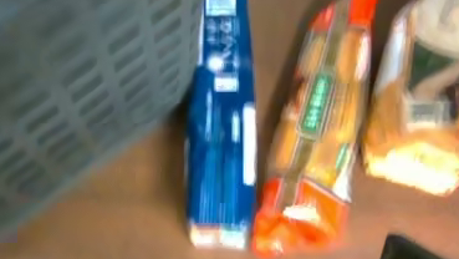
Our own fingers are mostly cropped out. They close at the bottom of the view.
Prompt: quick check: the blue box near (223, 108) left or right of the tool tip
Answer in a sentence.
Response: I'd say right.

Prompt: How far is the blue box near (223, 108) in front of your fingers, counting only the gripper's forward direction? Tell me briefly.
Response: Around 26.7 centimeters forward.

